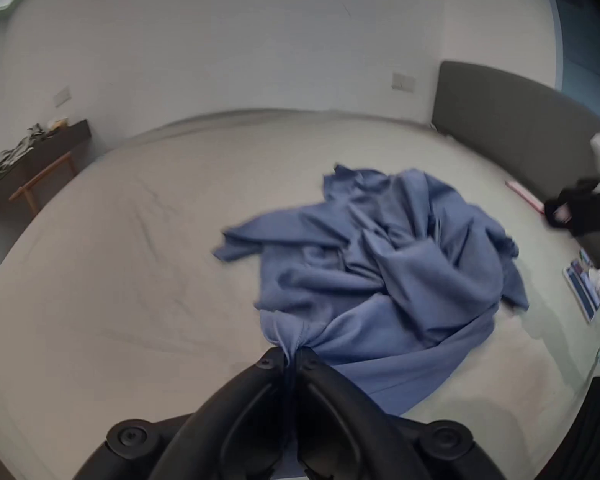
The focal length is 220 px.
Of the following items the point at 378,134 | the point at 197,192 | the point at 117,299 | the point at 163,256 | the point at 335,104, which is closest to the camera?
the point at 117,299

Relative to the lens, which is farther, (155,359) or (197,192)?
(197,192)

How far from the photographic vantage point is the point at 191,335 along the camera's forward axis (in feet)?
0.575

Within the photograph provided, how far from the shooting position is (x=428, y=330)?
0.165 meters

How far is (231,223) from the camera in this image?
304 millimetres

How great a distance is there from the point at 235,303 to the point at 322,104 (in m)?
1.259

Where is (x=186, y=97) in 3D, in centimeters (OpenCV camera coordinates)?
(-61.7, -80.6, 94.0)

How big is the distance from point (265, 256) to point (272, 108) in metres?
1.139

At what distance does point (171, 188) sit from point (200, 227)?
0.184m

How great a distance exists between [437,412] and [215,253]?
298mm

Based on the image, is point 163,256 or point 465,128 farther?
point 465,128

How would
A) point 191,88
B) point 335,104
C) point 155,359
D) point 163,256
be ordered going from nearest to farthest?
point 155,359, point 163,256, point 191,88, point 335,104

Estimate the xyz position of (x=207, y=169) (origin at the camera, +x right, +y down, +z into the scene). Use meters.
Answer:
(-0.212, -0.167, 0.460)

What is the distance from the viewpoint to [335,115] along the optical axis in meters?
1.039

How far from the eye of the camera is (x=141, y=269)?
231 mm

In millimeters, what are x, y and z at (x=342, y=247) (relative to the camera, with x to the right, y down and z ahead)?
(50, 9, 253)

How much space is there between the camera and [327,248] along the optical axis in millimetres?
259

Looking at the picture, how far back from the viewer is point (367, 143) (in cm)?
64.4

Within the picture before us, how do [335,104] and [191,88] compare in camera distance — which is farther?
[335,104]

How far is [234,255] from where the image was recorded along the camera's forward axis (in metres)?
0.255

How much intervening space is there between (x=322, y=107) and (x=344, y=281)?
123.0 cm

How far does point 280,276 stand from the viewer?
0.739ft

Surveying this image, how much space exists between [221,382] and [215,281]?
4.38 inches
